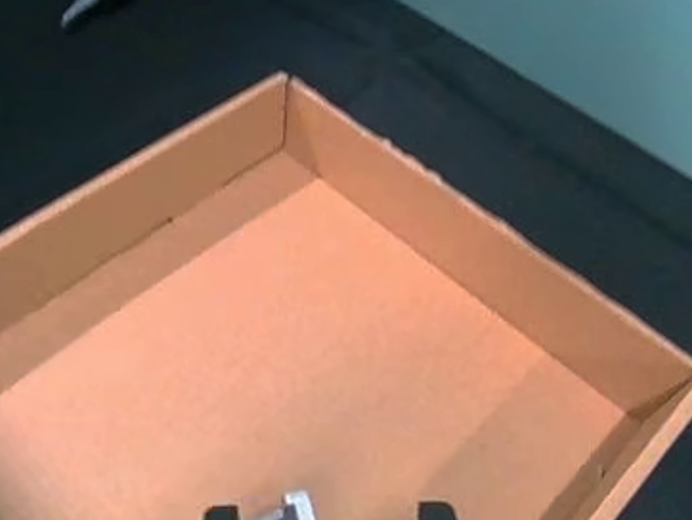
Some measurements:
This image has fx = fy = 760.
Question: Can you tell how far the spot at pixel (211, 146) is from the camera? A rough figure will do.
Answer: 30 centimetres

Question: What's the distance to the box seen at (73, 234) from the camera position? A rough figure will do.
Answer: 27 centimetres

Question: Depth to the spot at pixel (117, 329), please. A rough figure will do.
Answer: 28 centimetres

